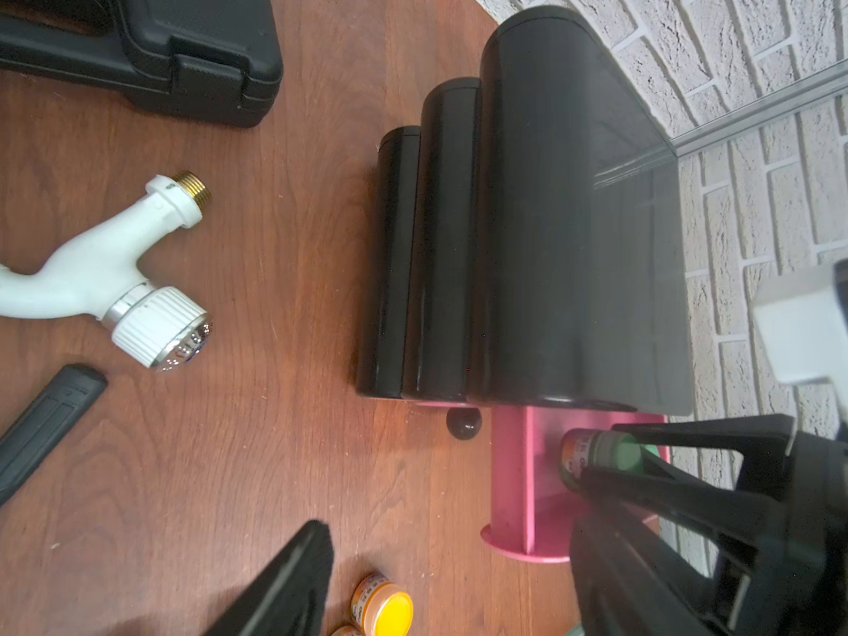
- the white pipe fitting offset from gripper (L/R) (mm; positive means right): -173
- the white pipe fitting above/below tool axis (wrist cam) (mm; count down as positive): -29
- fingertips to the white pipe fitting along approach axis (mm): 98
